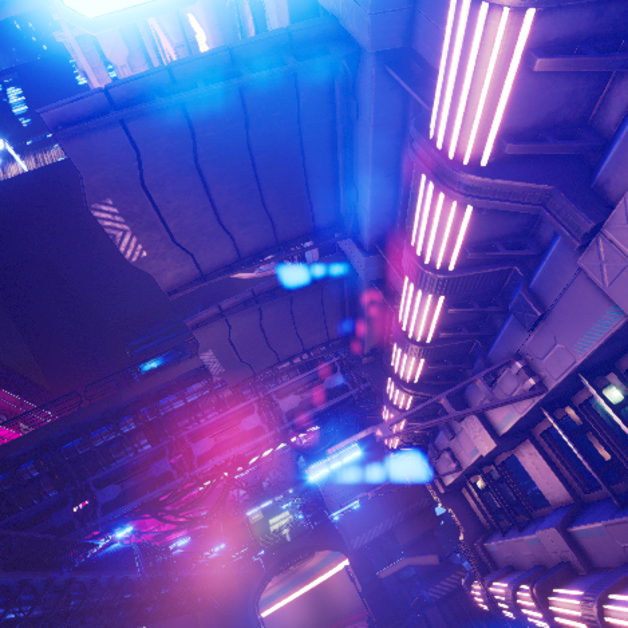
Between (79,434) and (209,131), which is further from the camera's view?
(79,434)

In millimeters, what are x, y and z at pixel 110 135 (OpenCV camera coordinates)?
(-2750, -2381, 6343)

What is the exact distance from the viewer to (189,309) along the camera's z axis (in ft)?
268

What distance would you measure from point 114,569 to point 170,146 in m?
23.7

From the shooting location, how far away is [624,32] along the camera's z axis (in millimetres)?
3069

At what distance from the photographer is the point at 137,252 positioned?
791cm

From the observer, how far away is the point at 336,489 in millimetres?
23684

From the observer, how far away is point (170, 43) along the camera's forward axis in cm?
1116

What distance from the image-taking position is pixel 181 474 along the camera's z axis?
72.0ft

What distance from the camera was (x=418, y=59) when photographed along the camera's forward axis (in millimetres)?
6125

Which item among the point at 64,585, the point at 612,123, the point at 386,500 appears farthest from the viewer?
the point at 386,500

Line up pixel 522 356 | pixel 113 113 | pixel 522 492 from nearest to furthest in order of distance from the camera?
pixel 522 356 < pixel 113 113 < pixel 522 492

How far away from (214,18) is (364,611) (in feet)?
226

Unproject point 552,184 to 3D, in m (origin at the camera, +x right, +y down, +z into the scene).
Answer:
(2.06, -1.11, 3.70)

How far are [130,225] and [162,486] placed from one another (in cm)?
1759

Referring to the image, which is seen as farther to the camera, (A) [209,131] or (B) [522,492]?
(B) [522,492]

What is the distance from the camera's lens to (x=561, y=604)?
558 centimetres

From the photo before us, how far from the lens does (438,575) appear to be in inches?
927

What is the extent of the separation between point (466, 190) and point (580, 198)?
950 mm

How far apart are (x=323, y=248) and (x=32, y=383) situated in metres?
61.6

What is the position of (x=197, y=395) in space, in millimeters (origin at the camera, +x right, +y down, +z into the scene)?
(-6148, 4452, 22951)

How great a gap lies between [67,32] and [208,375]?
15066mm

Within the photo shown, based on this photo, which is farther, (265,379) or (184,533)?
(184,533)
